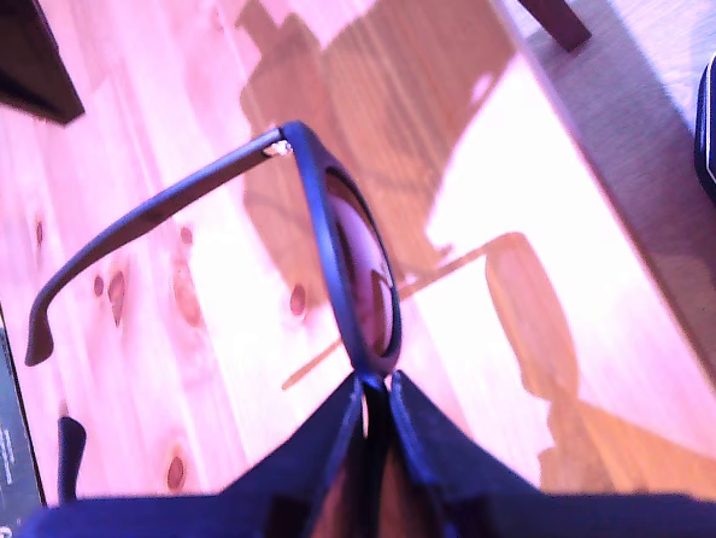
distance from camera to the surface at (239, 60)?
0.311 m
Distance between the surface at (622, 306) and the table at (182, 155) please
0.267 m
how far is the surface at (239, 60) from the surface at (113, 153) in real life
0.139 m
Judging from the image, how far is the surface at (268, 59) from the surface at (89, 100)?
0.193 m
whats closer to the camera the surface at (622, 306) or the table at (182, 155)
The surface at (622, 306)
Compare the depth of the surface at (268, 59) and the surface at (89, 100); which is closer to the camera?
The surface at (268, 59)
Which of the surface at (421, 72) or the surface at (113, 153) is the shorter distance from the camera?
The surface at (421, 72)
